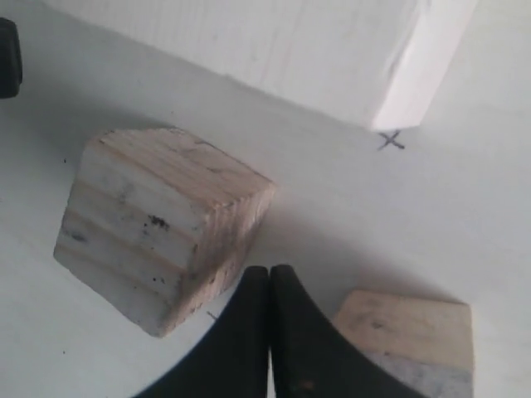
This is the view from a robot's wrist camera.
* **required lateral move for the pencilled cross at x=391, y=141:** right
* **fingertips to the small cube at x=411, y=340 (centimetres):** 4.1
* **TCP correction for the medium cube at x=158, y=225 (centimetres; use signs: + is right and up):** -3.3, +1.8
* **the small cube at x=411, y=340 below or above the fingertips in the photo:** below
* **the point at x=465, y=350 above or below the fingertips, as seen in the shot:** below
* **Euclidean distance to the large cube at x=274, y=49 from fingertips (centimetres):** 7.6
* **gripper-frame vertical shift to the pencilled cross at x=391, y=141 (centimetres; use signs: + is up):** +3.8
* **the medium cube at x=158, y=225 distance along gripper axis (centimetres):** 1.2
